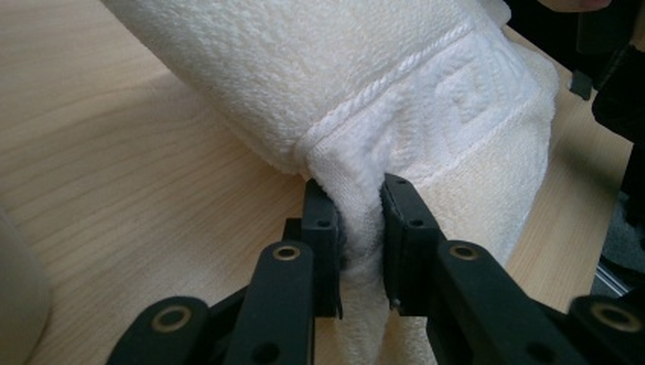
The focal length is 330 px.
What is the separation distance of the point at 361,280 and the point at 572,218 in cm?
20.6

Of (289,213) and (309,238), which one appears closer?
(309,238)

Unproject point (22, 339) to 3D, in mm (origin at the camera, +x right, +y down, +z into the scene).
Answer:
(-94, 49, 103)

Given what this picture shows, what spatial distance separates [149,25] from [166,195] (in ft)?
0.300

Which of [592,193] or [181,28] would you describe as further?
[592,193]

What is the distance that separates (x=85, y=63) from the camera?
178 millimetres

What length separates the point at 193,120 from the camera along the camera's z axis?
17.8 cm

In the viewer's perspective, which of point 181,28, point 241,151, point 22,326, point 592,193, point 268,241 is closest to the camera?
point 181,28

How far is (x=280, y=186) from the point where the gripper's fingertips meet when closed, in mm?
67

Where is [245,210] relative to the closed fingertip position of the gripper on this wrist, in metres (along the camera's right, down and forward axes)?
(-0.047, 0.006, 0.046)

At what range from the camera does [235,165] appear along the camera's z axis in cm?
17.1

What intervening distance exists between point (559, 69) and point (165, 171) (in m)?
0.375

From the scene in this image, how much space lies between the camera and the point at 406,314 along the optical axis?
8.1 cm

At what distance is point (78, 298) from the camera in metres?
0.122

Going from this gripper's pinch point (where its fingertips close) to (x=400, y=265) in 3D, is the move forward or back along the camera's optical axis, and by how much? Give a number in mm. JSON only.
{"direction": "back", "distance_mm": 37}

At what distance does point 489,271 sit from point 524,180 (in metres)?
0.084

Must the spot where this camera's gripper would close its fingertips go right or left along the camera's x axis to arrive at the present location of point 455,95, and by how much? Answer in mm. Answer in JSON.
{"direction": "right", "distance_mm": 37}

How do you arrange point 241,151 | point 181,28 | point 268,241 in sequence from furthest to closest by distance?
point 241,151 → point 268,241 → point 181,28

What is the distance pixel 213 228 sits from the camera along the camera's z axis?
0.150 meters

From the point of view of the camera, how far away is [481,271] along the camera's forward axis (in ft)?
0.208

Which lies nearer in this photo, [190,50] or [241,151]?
[190,50]

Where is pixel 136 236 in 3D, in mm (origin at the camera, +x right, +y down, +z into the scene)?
(-79, 23, 139)

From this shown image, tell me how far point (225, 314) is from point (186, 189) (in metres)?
0.105

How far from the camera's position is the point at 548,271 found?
0.191 m

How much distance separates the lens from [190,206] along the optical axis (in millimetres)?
153

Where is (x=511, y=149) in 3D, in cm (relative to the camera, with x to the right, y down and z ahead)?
(7.5, -1.3, 13.1)

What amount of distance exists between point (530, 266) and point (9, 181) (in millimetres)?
260
